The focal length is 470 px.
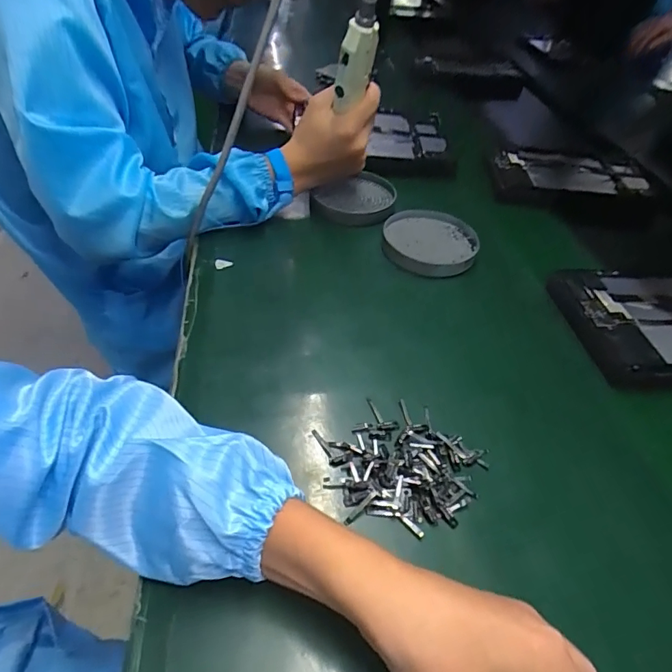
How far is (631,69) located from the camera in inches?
47.59

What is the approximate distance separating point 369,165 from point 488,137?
1.407 ft

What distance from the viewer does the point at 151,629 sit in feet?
0.88

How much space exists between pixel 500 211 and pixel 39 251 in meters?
0.67

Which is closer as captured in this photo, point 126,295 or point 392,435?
point 392,435

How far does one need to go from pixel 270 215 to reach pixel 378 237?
13.9cm

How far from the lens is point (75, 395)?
0.29m

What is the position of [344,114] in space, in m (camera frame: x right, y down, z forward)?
(0.010, -0.259, 0.545)

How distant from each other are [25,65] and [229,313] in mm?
326

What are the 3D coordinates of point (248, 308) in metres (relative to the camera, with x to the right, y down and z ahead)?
(-0.118, -0.036, 0.625)

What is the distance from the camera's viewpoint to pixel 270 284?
1.972ft

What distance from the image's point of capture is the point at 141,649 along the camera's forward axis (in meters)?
0.26

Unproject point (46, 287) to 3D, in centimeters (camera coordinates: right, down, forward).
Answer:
(-106.3, -17.7, 171.3)

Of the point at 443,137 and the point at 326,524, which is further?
the point at 443,137

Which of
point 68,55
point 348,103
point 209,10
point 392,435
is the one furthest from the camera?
point 209,10

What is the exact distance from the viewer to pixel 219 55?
84.3 centimetres

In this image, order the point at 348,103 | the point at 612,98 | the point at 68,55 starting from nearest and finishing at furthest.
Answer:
the point at 68,55 < the point at 348,103 < the point at 612,98

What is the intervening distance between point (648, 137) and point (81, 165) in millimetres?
1330

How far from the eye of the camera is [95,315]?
70.6 centimetres

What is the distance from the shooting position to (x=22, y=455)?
0.834 feet

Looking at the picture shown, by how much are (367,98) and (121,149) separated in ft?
0.92

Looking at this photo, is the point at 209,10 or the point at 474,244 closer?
the point at 474,244

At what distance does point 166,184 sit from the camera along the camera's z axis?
52.1 cm
